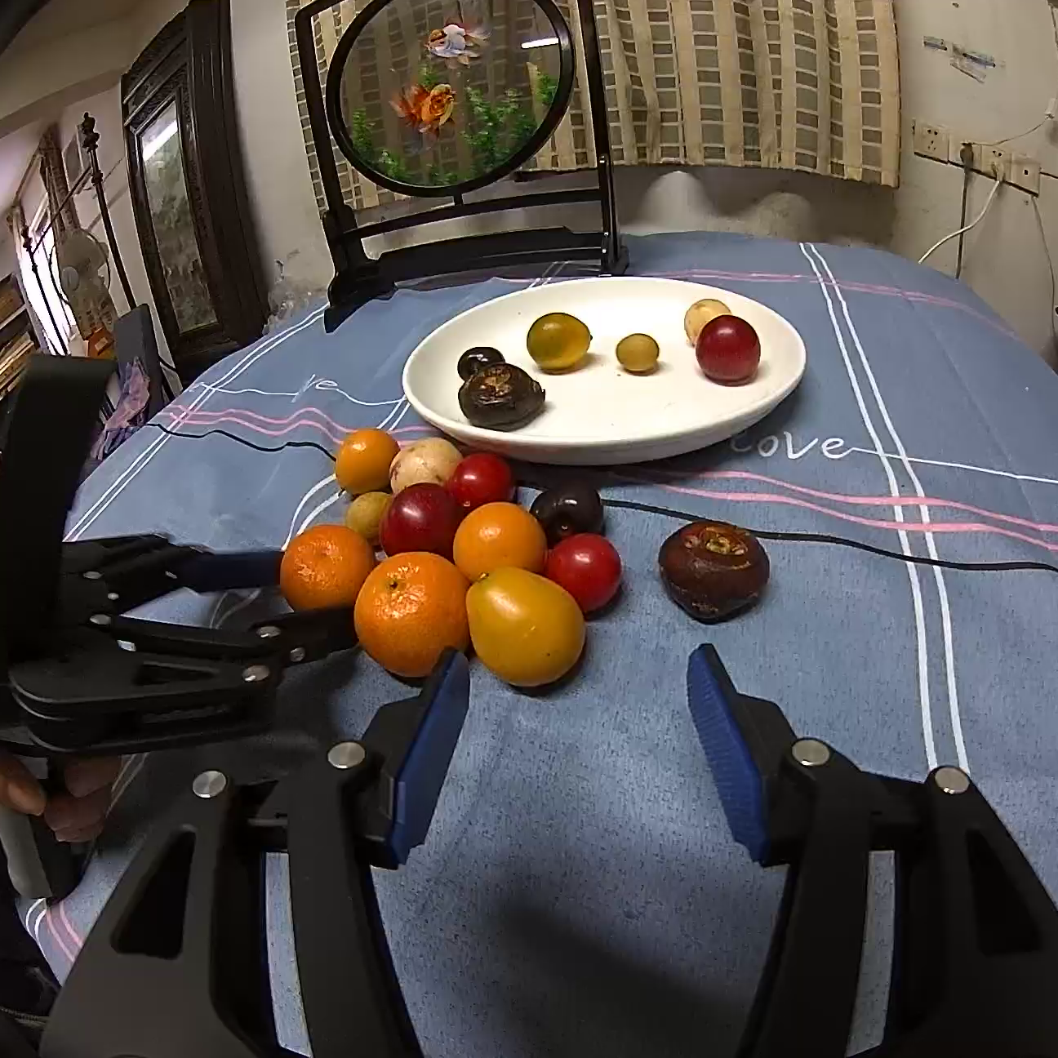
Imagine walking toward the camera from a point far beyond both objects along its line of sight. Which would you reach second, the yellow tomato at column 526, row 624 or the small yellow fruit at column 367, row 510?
the yellow tomato
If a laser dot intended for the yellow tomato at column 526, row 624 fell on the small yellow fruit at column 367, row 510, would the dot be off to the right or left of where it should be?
left
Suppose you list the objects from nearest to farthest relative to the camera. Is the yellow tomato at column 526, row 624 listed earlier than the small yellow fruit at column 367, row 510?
yes
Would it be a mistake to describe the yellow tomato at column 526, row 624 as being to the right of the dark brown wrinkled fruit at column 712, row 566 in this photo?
yes
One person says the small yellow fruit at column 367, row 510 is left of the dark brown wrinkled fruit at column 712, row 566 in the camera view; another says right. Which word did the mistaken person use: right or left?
right
